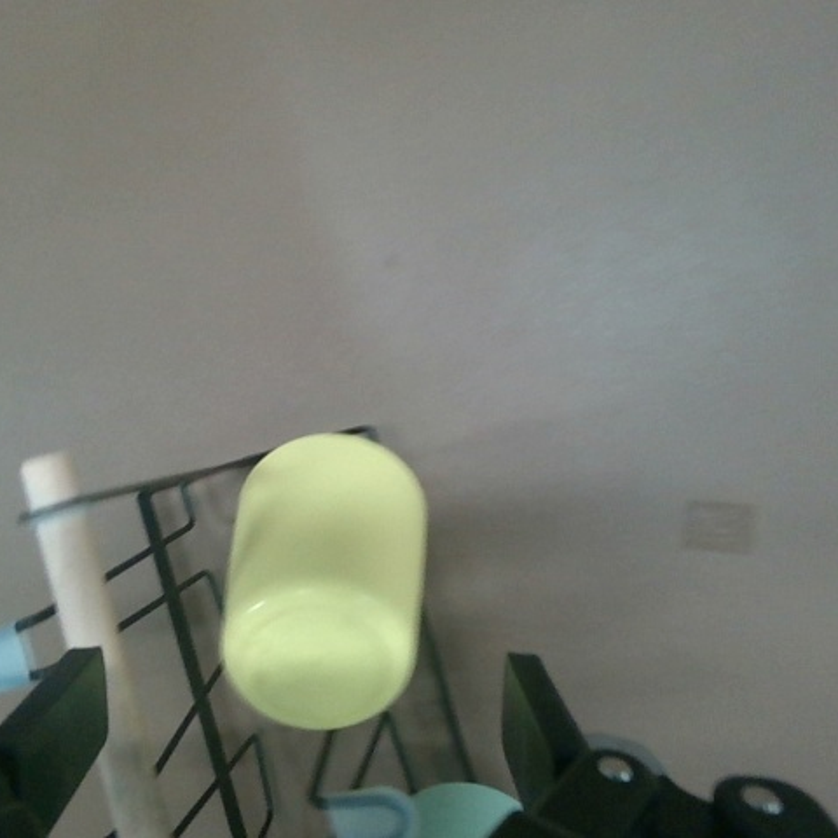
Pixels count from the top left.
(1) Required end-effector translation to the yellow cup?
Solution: right 0.003 m / up 0.012 m / forward 0.033 m
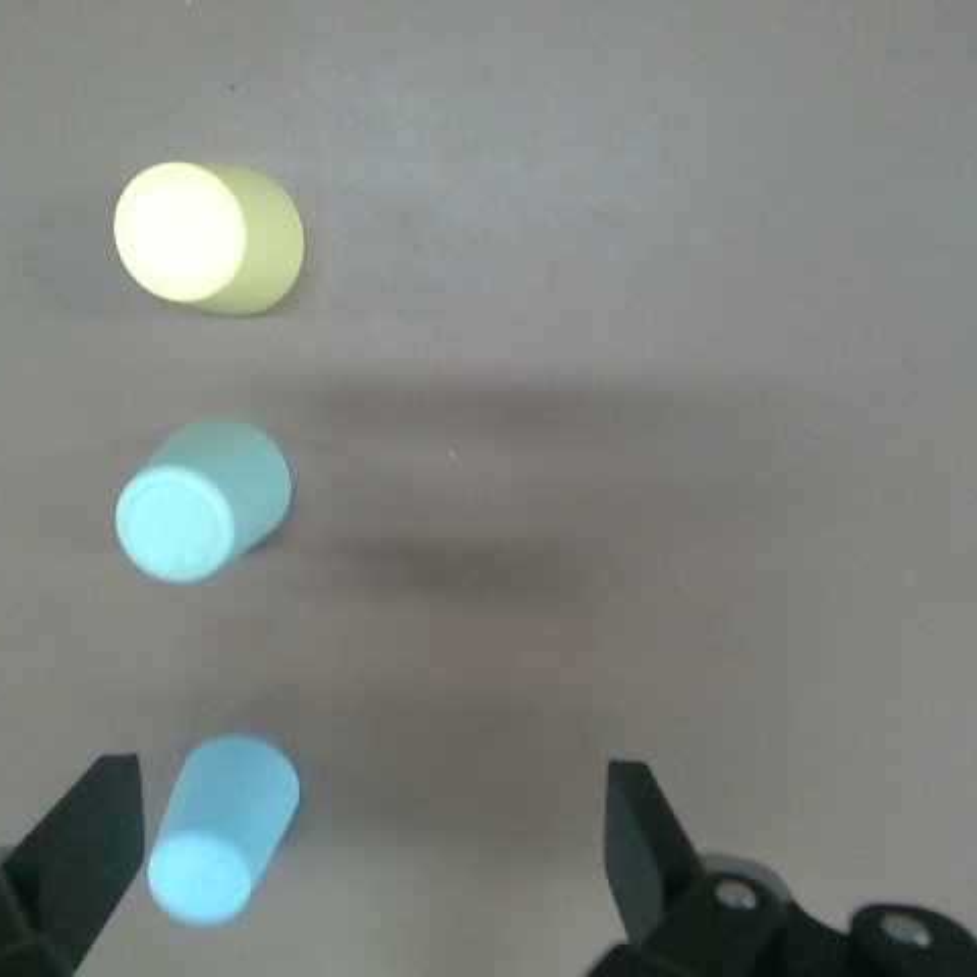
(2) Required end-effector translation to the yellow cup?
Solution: left 0.081 m / up 0.147 m / forward 0.183 m
